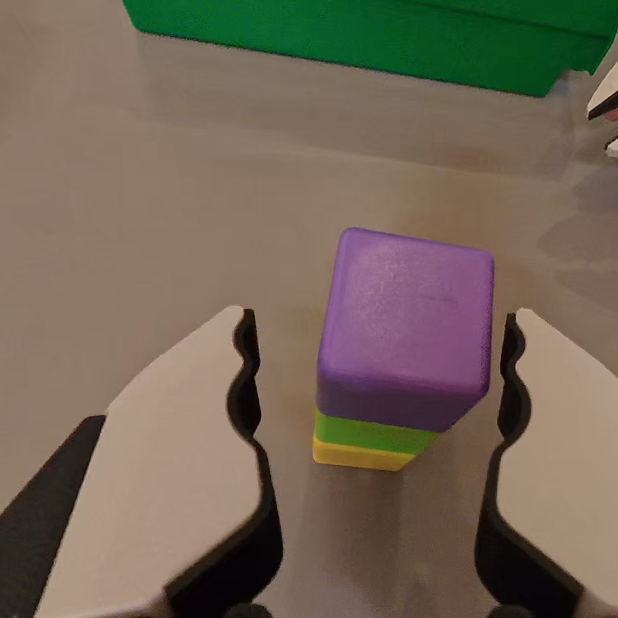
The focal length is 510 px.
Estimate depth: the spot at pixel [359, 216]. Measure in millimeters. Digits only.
289
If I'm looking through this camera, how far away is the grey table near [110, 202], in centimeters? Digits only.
29
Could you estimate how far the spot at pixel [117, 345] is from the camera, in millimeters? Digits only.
255
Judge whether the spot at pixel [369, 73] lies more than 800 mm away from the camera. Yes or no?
no
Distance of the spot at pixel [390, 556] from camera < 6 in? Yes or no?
no
